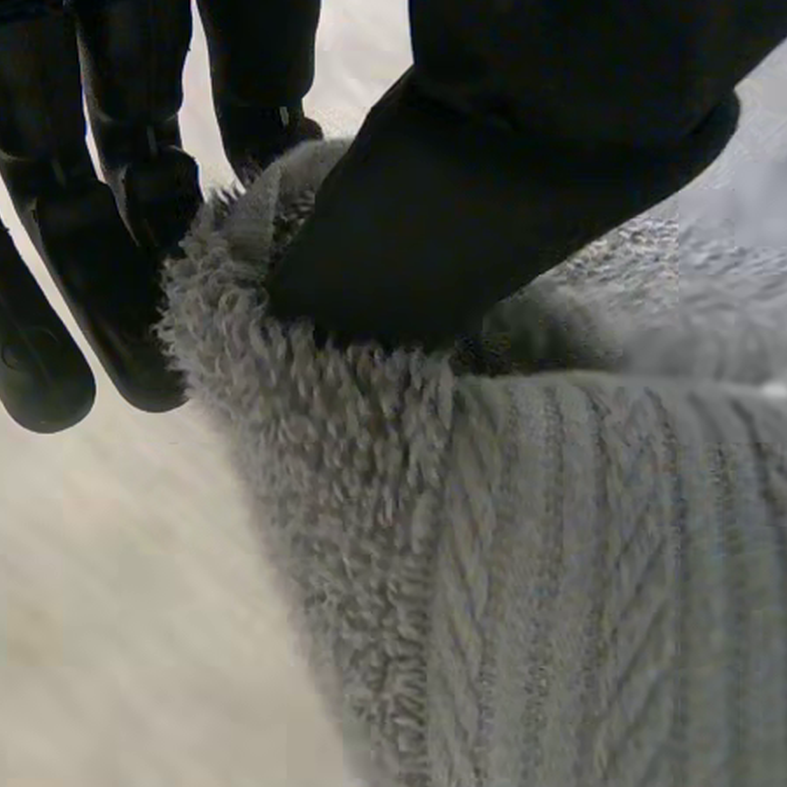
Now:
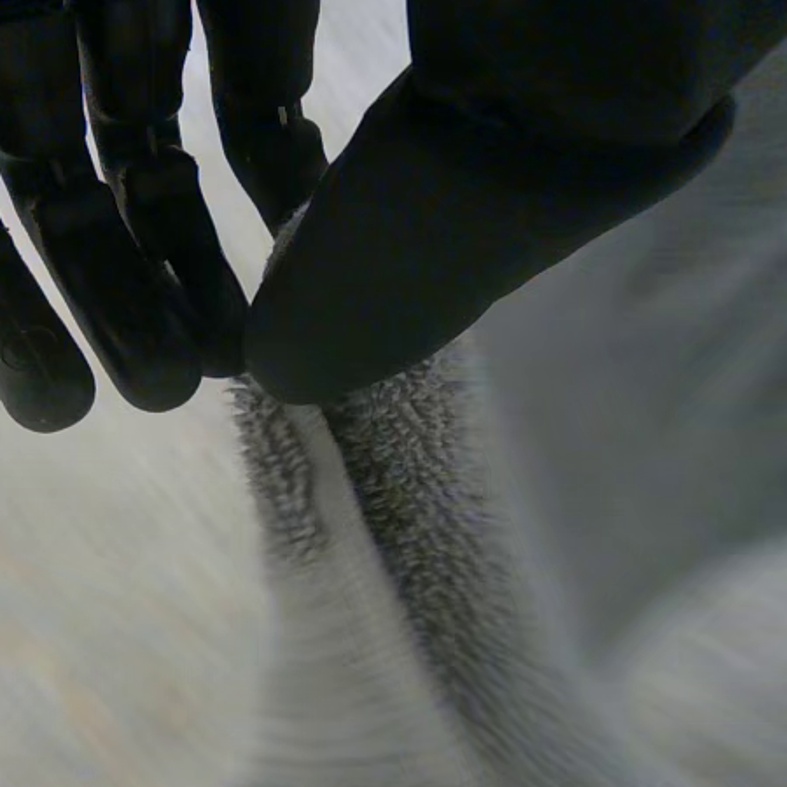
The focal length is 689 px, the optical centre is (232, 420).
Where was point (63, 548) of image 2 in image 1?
out of view
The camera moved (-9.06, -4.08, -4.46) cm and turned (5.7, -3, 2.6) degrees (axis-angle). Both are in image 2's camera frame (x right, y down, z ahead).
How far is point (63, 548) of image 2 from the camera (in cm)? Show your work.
Match in image 1: out of view, so can't triangulate
Depth ≈ 57.5 cm
